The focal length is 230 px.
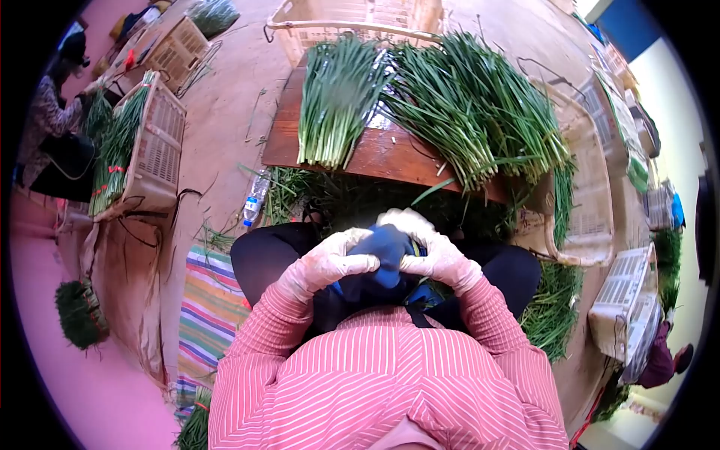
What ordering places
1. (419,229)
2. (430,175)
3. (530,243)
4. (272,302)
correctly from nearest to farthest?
(272,302) → (419,229) → (430,175) → (530,243)

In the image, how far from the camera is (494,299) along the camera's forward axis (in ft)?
0.99

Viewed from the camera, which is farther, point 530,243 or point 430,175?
point 530,243

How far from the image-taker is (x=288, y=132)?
51.1 cm

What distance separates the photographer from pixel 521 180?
0.46 m

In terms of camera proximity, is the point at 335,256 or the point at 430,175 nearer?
the point at 335,256

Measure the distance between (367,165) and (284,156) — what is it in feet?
0.64

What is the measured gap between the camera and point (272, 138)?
1.686 feet

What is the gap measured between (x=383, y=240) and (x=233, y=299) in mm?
810

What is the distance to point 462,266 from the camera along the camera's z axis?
31.5cm

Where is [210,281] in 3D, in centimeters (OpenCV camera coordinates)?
(-64.0, 22.4, 79.2)

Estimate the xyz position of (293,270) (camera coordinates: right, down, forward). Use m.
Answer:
(-0.093, 0.056, 0.296)

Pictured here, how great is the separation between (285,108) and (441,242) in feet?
1.65

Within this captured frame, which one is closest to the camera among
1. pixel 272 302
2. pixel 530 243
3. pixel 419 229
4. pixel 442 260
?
pixel 272 302

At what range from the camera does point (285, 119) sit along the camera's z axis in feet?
1.70

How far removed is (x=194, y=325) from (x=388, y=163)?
3.568 feet

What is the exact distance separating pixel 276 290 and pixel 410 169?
0.37 meters

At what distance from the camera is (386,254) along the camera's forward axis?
0.975ft

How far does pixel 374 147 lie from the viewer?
19.67 inches

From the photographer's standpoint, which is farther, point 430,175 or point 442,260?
point 430,175

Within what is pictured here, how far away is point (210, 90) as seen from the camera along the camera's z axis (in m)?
0.92

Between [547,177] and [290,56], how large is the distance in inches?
41.42

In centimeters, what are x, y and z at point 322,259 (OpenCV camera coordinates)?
(-5.1, 3.9, 28.7)
